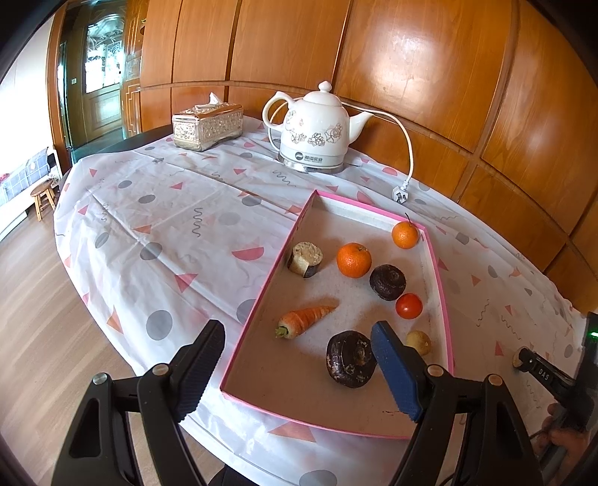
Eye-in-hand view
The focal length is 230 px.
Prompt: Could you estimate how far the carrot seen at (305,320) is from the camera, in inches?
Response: Somewhere near 7.5 in.

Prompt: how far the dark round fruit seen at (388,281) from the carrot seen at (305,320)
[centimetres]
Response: They're about 10.3 cm apart.

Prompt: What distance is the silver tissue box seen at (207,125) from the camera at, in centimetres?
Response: Approximately 45.5 cm.

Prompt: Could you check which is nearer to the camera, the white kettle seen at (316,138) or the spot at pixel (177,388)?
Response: The spot at pixel (177,388) sits closer.

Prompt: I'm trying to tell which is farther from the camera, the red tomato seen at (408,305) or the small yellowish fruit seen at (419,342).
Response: I think the red tomato.

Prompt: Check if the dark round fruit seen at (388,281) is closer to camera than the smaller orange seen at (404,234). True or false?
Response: True

